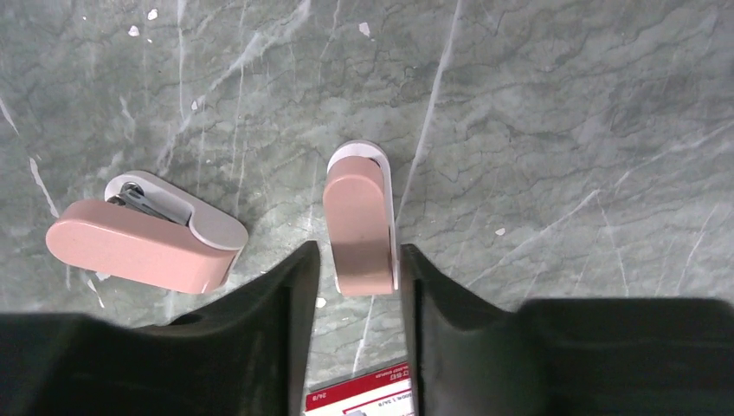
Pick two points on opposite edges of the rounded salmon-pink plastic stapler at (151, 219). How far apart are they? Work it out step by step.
Physical size ≈ 4.7 cm
Opposite edges: (136, 281), (161, 179)
Size in pixels = √((161 - 136)² + (281 - 179)²) = 105 px
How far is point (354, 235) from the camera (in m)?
0.139
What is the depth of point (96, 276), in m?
0.193
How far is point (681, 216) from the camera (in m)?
0.173
